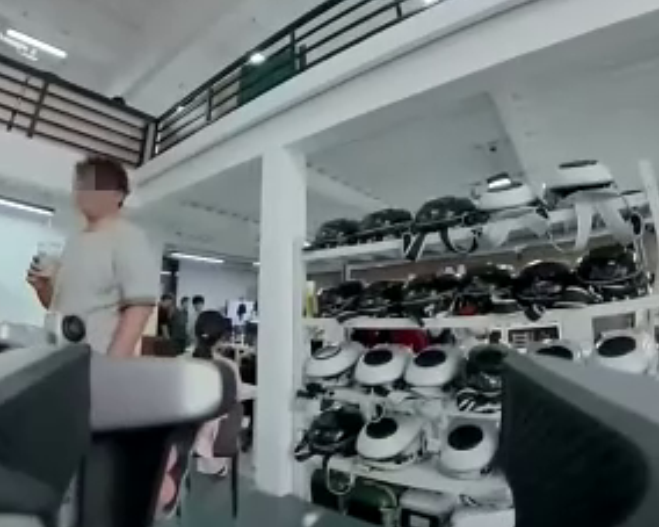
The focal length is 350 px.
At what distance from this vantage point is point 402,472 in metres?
1.87

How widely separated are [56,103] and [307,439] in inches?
172.30

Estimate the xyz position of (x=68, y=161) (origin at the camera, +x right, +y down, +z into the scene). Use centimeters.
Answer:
(-297.7, -106.1, 323.6)

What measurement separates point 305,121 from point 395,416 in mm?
1960

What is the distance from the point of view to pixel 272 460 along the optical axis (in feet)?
7.22

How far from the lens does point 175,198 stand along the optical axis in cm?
349.9

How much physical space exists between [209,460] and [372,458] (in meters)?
1.19

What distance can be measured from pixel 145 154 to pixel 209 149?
1.80m

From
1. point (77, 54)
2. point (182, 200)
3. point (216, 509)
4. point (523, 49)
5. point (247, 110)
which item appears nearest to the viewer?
point (523, 49)

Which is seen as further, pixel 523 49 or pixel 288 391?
pixel 288 391

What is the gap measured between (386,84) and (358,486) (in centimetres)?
243.4

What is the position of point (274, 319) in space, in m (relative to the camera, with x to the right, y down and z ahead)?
(-0.354, 0.373, 2.320)

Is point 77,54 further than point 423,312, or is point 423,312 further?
point 77,54

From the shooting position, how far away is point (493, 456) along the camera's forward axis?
1.70 metres

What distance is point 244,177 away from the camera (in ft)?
9.89

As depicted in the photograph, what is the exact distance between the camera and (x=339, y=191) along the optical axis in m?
4.09

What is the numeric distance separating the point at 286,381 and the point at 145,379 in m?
2.21

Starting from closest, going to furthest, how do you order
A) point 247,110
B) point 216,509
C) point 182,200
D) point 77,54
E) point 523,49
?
1. point 523,49
2. point 216,509
3. point 247,110
4. point 182,200
5. point 77,54

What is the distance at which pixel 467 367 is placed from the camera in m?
1.78

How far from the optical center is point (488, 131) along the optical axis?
2.78 metres

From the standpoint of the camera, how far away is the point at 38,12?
3.88 metres

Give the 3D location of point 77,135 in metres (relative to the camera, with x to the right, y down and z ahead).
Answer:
(-3.011, -1.426, 3.361)

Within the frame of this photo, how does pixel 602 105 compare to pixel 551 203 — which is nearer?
pixel 551 203
